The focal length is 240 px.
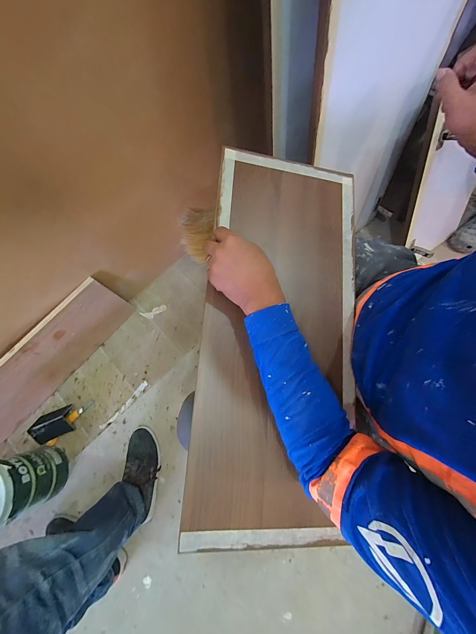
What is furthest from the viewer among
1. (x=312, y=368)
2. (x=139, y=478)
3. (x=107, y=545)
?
(x=139, y=478)

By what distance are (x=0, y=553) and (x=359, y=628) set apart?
0.921 meters

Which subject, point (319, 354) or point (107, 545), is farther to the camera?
point (107, 545)

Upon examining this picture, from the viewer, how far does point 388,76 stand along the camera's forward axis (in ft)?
1.847

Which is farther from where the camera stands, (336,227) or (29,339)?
(29,339)

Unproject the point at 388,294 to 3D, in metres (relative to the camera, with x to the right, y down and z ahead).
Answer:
(0.226, -0.034, 0.365)

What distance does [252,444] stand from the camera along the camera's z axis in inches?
14.26

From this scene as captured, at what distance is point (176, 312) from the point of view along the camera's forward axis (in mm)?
894

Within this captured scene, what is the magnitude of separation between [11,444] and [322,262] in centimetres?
109.2

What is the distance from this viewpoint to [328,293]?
0.428 metres

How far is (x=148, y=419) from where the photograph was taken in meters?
0.810

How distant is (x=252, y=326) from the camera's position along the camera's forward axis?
343 mm

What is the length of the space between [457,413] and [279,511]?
0.290 meters

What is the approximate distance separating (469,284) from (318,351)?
0.208 metres

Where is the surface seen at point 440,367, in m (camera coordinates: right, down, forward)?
(0.194, 0.049, 0.231)

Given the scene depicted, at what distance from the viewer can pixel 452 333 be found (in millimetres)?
241

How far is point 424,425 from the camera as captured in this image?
8.47 inches

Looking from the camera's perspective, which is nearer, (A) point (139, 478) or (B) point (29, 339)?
(B) point (29, 339)

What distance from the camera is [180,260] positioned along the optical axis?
95.3cm

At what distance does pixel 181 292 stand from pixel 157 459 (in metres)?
0.567

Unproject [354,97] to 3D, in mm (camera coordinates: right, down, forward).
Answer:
(292, -551, 607)

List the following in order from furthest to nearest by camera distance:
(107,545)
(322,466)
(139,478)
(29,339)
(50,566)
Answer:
(139,478) → (29,339) → (107,545) → (50,566) → (322,466)

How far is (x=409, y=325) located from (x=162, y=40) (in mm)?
753
